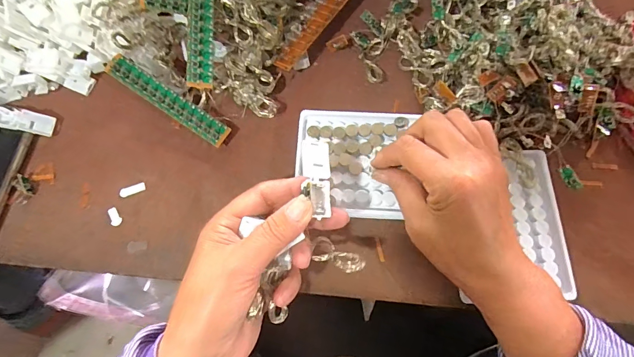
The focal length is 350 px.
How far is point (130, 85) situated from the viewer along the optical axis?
1.088 ft

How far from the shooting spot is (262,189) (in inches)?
10.13

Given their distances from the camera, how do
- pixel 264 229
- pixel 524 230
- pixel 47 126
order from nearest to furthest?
pixel 264 229
pixel 524 230
pixel 47 126

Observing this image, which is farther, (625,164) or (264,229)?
(625,164)

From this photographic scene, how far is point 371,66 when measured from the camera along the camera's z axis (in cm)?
36.1

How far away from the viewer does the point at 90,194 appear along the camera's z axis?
335 mm

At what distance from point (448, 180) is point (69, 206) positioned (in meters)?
0.333

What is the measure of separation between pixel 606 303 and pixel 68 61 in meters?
0.552

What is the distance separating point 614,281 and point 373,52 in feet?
0.988

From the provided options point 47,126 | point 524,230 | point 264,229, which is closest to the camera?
point 264,229

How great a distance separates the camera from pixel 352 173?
0.310m

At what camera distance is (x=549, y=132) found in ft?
1.049

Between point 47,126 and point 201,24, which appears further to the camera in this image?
point 47,126

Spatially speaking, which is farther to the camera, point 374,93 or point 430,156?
point 374,93

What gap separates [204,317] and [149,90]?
22.2 centimetres

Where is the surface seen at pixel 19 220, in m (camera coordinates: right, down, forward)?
(-0.277, 0.039, 0.329)

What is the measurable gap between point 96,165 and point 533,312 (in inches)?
15.15

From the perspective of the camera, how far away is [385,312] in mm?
508

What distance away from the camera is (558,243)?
0.303m

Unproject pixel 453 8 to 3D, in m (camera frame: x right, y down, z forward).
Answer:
(0.138, -0.171, 0.356)

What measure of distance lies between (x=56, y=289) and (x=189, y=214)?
538 mm

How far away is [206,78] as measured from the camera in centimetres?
31.1

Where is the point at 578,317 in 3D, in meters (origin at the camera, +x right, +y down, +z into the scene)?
(0.180, 0.096, 0.242)
